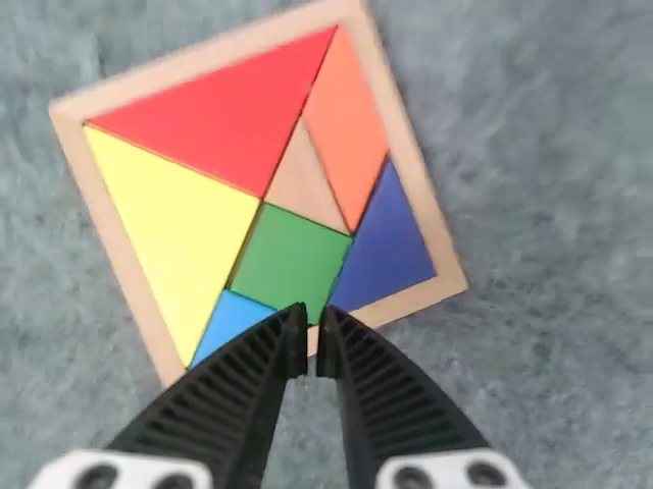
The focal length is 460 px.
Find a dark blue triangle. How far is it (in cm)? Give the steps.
Position in the image: (383, 250)
Edges: (356, 231), (431, 262)
Apparent size = sqrt((431 - 356)^2 + (262 - 231)^2) = 81 px
Actual size ≈ 3.2 cm
Depth = focal length * actual size / apparent size = 460 * 3.2 / 81 = 18.2 cm
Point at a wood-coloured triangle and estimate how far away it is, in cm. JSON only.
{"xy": [303, 187], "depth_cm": 17.3}
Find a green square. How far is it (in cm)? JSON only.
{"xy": [291, 260], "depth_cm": 17.4}
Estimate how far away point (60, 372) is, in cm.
17.4
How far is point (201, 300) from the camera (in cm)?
17.3
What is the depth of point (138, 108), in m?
0.168
